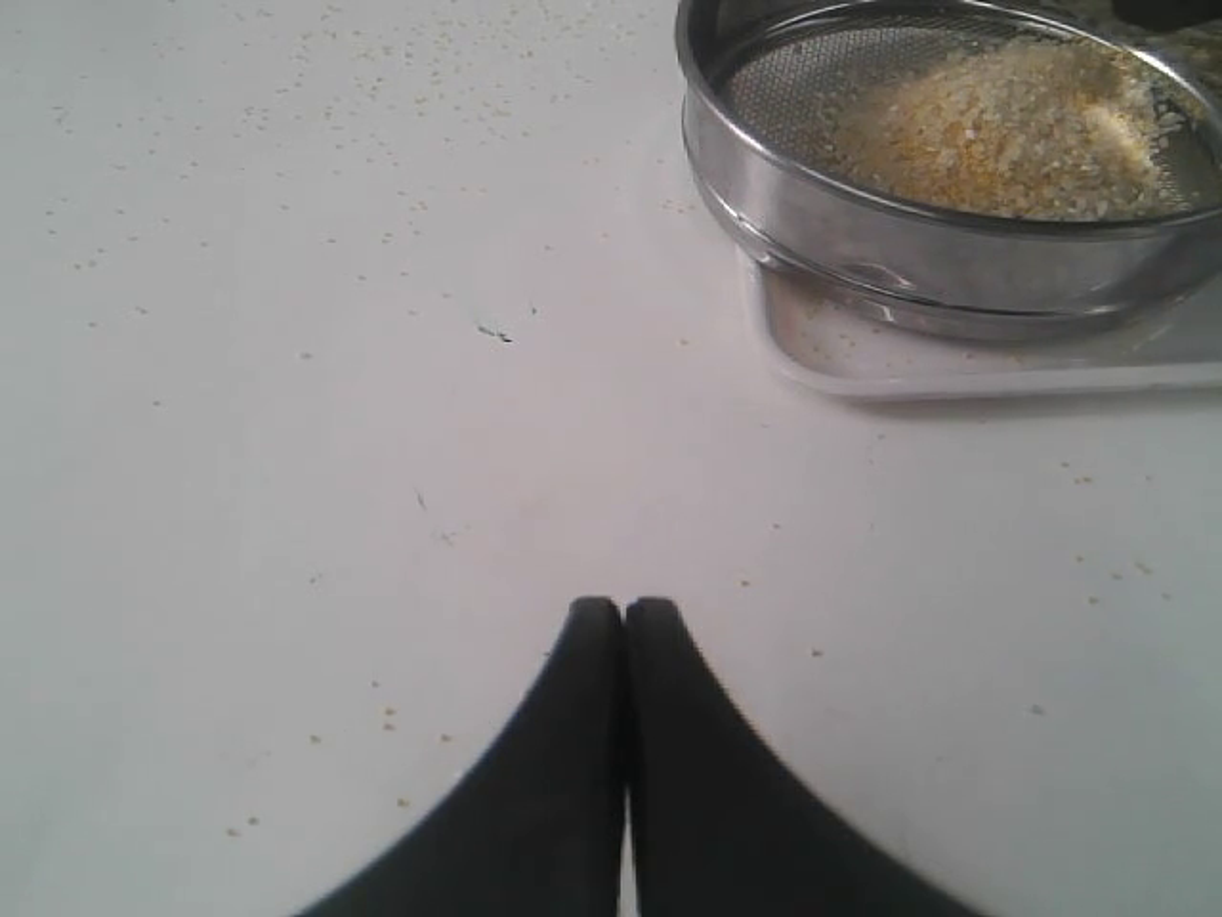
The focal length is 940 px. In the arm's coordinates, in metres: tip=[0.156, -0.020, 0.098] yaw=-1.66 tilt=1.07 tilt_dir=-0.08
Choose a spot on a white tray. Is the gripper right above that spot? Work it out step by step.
White tray: pixel (821, 344)
Going straight down, the gripper lands at: (622, 899)
Error right in the image ≈ 0.067 m
Error up in the image ≈ 0.165 m
Image right, in the arm's axes = (cos(yaw), sin(yaw)) = (cos(-1.66), sin(-1.66)) = (-0.089, -0.996)
Image up, in the arm's axes = (-sin(yaw), cos(yaw)) = (0.996, -0.089)
Move = error right · image right + error up · image up = 0.067 · (-0.089, -0.996) + 0.165 · (0.996, -0.089) = (0.158, -0.081) m
Target = tip + move = (0.156, -0.020) + (0.158, -0.081) = (0.314, -0.101) m
Distance to move = √(0.158² + (-0.081)²) = 0.178 m
Lined up (within 0.02 m)? 0.178 ≥ 0.02, so no
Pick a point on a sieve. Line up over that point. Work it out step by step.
Sieve: pixel (778, 71)
Going straight down, the gripper lands at: (622, 899)
Error right in the image ≈ 0.065 m
Error up in the image ≈ 0.302 m
Image right, in the arm's axes = (cos(yaw), sin(yaw)) = (cos(-1.66), sin(-1.66)) = (-0.089, -0.996)
Image up, in the arm's axes = (-sin(yaw), cos(yaw)) = (0.996, -0.089)
Move = error right · image right + error up · image up = 0.065 · (-0.089, -0.996) + 0.302 · (0.996, -0.089) = (0.295, -0.092) m
Target = tip + move = (0.156, -0.020) + (0.295, -0.092) = (0.451, -0.112) m
Distance to move = √(0.295² + (-0.092)²) = 0.309 m
Lined up to begin with (within 0.02 m)? 0.309 ≥ 0.02, so no
